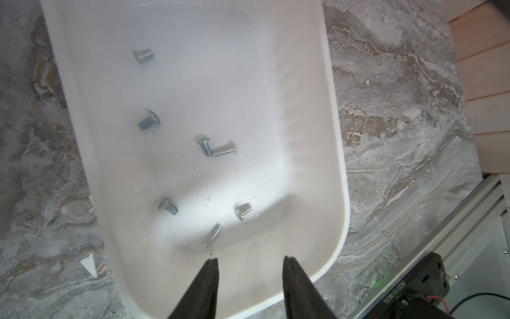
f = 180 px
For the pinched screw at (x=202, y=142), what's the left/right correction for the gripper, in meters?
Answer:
left: 0.044 m
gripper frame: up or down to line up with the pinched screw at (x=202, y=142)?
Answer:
up
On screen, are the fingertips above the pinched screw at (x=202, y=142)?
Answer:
no
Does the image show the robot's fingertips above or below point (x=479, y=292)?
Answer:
above
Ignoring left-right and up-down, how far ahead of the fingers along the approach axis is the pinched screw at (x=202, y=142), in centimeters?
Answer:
9.4 cm
